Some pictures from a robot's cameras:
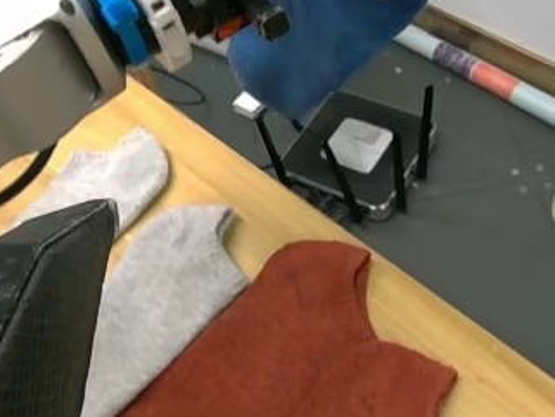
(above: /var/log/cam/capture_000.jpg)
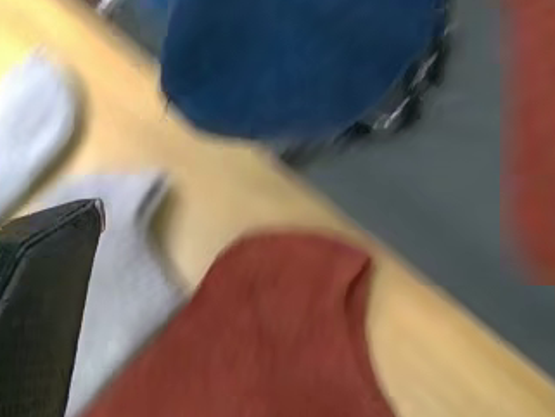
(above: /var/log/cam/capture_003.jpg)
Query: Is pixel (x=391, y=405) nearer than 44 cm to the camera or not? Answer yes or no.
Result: yes
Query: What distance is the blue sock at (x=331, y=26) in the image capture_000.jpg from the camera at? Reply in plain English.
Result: The range from the camera to the blue sock at (x=331, y=26) in the image capture_000.jpg is 33.4 cm.
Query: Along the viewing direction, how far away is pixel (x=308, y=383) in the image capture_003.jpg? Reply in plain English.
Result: From the lens, pixel (x=308, y=383) in the image capture_003.jpg is about 25.2 cm away.
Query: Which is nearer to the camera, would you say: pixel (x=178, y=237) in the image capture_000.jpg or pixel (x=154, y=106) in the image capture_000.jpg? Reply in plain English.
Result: In the comparison between pixel (x=178, y=237) in the image capture_000.jpg and pixel (x=154, y=106) in the image capture_000.jpg, the closer to the camera is pixel (x=178, y=237) in the image capture_000.jpg.
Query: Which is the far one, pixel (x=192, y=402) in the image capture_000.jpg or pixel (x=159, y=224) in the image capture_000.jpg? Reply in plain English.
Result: For pixel (x=192, y=402) in the image capture_000.jpg versus pixel (x=159, y=224) in the image capture_000.jpg, the deeper object is pixel (x=159, y=224) in the image capture_000.jpg.
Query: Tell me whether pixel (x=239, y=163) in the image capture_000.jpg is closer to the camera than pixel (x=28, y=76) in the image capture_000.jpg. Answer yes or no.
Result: no
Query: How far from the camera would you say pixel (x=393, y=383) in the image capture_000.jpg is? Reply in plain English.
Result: Judging by eye, pixel (x=393, y=383) in the image capture_000.jpg is 37.2 cm from the camera.
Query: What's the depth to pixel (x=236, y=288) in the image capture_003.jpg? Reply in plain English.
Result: Measured from the camera, pixel (x=236, y=288) in the image capture_003.jpg is 27.4 cm away.
